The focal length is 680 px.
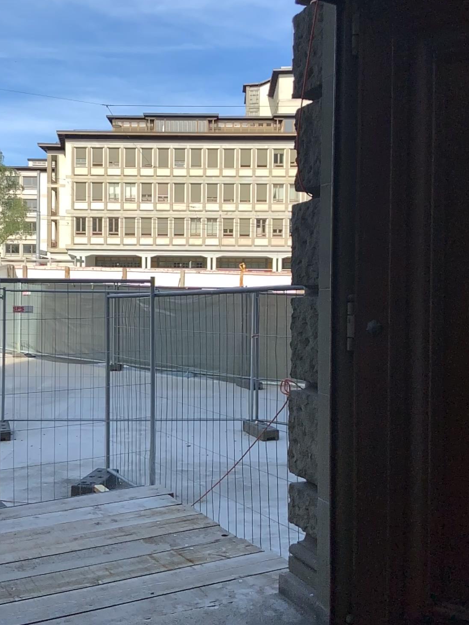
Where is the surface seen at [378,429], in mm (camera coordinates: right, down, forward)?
(573, 467, 2738)

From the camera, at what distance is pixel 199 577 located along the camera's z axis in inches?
154

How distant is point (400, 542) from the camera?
2696 millimetres

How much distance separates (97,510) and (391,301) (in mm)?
3186

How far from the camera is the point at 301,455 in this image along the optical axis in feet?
11.8

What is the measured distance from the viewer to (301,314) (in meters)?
3.61

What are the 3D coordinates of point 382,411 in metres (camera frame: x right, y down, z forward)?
(0.58, 0.39, 2.73)

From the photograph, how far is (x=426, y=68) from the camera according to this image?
2.60m

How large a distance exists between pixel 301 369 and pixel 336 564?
1016mm

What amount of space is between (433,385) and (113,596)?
2133 mm

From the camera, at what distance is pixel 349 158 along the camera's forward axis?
277 centimetres

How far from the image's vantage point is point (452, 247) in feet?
8.37

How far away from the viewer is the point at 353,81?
2751 mm

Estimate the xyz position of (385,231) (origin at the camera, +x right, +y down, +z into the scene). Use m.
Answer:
(0.60, -0.32, 2.71)

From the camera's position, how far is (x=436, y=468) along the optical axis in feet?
8.54
